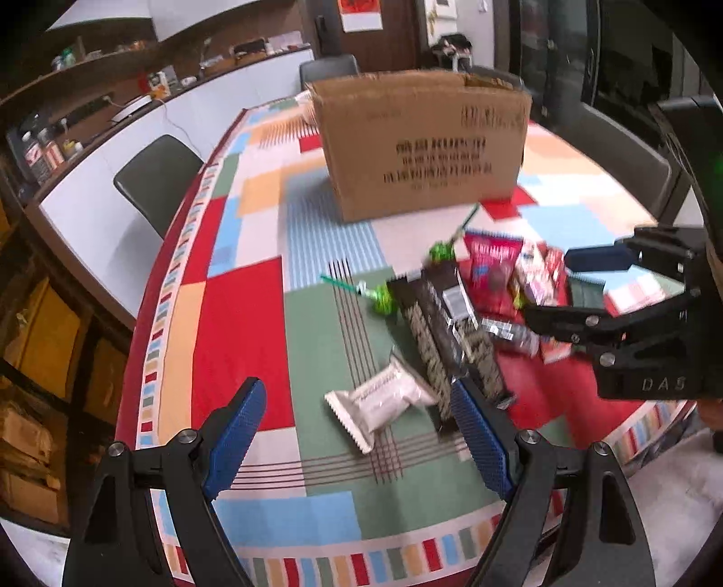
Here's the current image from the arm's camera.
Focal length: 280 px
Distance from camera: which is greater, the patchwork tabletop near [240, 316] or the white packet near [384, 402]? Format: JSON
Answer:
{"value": "patchwork tabletop"}
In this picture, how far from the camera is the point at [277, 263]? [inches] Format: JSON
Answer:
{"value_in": 11.6}
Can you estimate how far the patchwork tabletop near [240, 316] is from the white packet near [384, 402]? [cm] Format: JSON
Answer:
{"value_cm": 16.8}
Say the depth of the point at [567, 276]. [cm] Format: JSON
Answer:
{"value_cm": 22.5}
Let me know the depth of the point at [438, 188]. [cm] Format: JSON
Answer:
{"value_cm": 28.6}
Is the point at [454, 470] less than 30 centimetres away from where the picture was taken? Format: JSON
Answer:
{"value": true}
